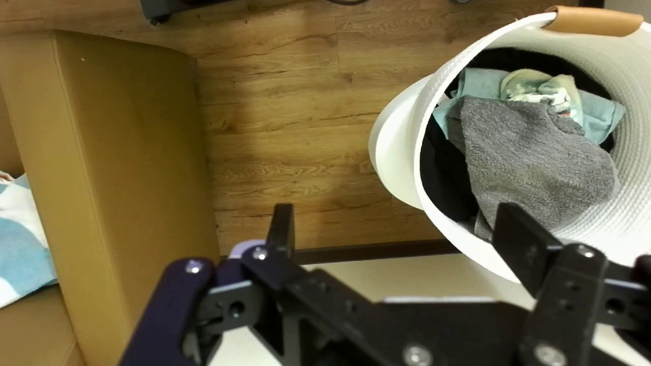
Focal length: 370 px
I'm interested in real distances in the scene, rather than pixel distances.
point-to-point distance the spot at x=157, y=253–the spot at x=396, y=325 = 90 centimeters.
more distant of the spot at x=396, y=325 / the spot at x=5, y=157 = The spot at x=5, y=157.
the spot at x=157, y=253 depth from viewpoint = 87 centimeters.
sensor-to-spot at x=314, y=149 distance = 132 centimeters.
estimated depth of the spot at x=630, y=257 = 59 centimeters.
larger camera distance the spot at x=343, y=105 or the spot at x=86, y=228 = The spot at x=343, y=105.
